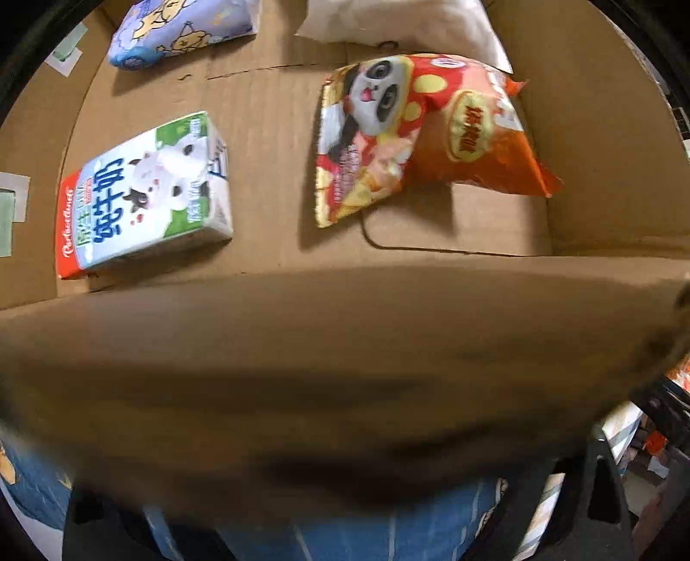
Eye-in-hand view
Next: the surface at (457, 225) or the surface at (176, 215), which is closer to the camera? The surface at (176, 215) is nearer the lens.
Estimate how far from the lens the surface at (203, 279) is. 105 mm from the camera.
How distant is the surface at (296, 74) from the surface at (176, 215)? 103 mm
Distance of the surface at (324, 235) from the lens? About 114 mm from the camera.
Compute the norm of the vector from the surface at (147, 189) to the surface at (509, 250). Approximately 173 mm.
What distance is the surface at (509, 250) from the camera at? I'd say 125 mm.
Does the surface at (147, 189) appear deeper in the image than the surface at (296, 74)? Return a boolean. False
